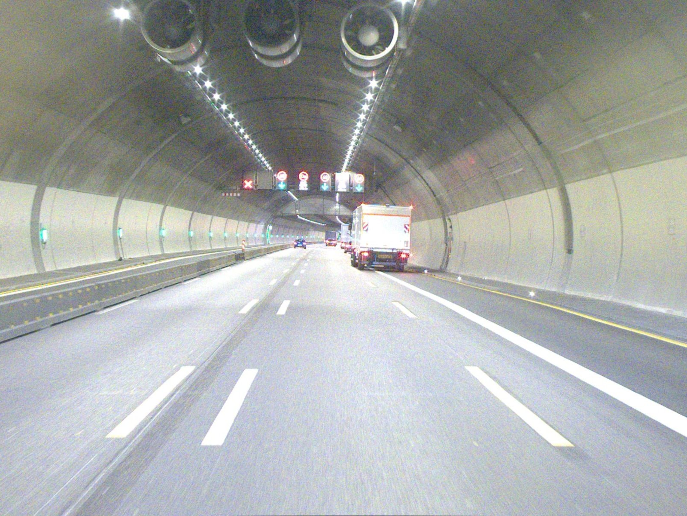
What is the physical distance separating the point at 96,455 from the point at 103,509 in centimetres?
217

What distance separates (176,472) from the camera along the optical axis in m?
9.30

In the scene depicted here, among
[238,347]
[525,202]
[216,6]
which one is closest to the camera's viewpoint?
[238,347]

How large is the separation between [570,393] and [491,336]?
8073mm

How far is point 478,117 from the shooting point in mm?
50527

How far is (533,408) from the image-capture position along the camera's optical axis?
13.1 metres

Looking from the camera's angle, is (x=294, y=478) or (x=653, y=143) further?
(x=653, y=143)

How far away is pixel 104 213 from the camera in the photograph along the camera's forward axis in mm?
62986

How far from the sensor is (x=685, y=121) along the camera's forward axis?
1058 inches

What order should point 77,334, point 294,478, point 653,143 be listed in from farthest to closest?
point 653,143
point 77,334
point 294,478

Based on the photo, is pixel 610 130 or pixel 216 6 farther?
pixel 216 6

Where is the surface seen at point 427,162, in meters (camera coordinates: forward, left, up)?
(79.16, -4.52, 5.08)

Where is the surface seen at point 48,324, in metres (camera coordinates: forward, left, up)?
(22.97, 4.61, -1.03)

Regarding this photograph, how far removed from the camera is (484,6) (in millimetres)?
33426

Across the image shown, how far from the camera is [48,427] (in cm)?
1173

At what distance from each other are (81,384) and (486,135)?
38243 mm

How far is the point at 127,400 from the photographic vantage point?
43.9ft

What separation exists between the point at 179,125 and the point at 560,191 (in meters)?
26.6

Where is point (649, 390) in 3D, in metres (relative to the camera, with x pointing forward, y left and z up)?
(14.76, -3.06, -1.31)

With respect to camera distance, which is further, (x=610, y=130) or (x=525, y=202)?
(x=525, y=202)

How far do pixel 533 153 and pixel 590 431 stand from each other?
3438cm

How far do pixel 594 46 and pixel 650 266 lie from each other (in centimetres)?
559

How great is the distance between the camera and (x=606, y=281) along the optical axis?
3662cm
